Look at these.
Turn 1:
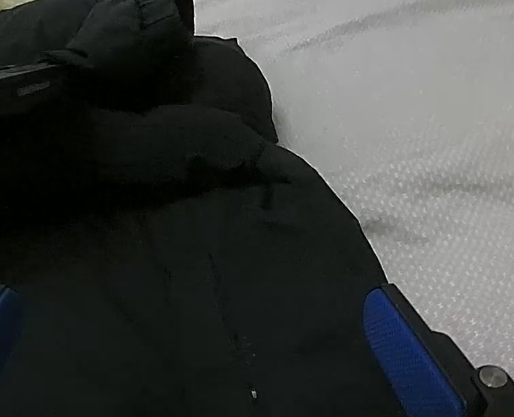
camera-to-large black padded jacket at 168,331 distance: 216 mm.
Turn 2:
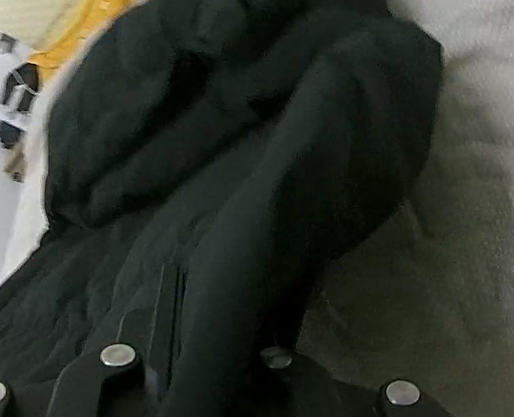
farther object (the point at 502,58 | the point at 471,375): The point at 502,58.
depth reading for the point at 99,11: 1066 mm.
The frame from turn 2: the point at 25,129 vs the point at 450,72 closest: The point at 450,72.
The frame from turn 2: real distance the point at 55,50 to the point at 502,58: 1421 mm.
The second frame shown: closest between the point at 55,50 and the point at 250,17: The point at 250,17.
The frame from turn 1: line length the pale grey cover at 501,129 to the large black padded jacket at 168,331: 295 mm.
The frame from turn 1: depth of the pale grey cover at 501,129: 300 mm.
